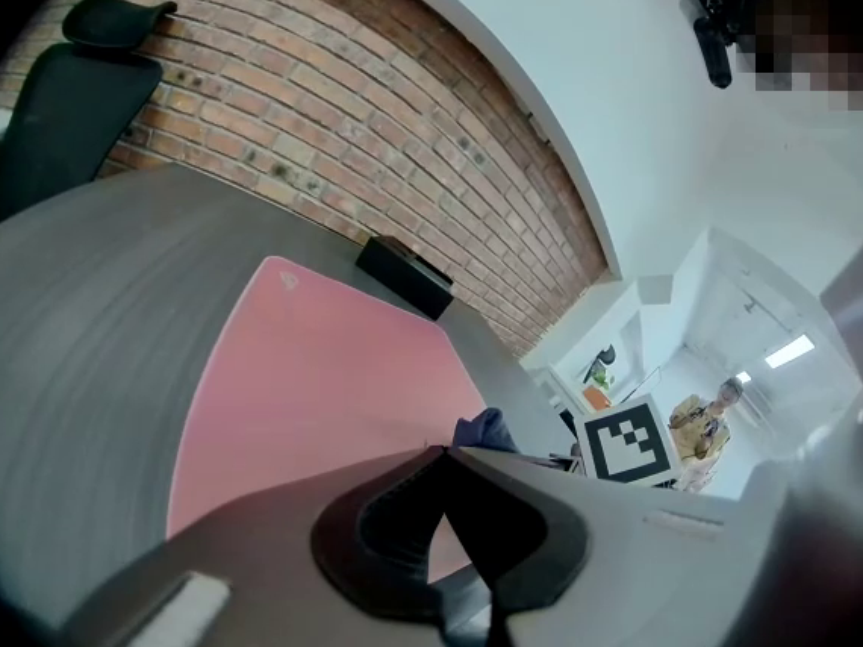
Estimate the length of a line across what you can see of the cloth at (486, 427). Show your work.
Real span ≈ 6.1 cm
Endpoints: (456, 425), (509, 430)
Span in the image = √((509 − 456)² + (430 − 425)²) = 53 px
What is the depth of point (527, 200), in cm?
76.2
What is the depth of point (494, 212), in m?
0.75
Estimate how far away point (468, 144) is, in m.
0.57
